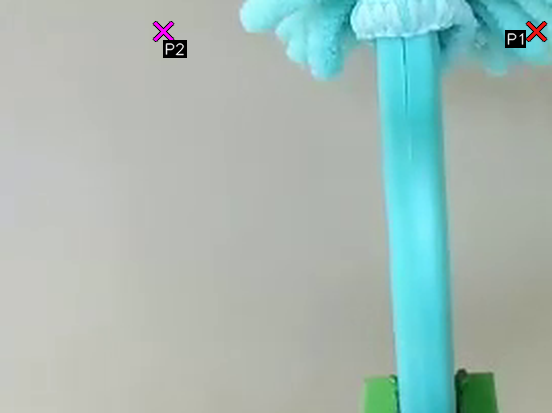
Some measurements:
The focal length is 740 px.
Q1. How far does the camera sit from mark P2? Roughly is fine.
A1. roughly 402 millimeters

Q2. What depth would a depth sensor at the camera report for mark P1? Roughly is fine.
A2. roughly 132 millimeters

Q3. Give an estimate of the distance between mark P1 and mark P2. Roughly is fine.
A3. roughly 299 millimeters

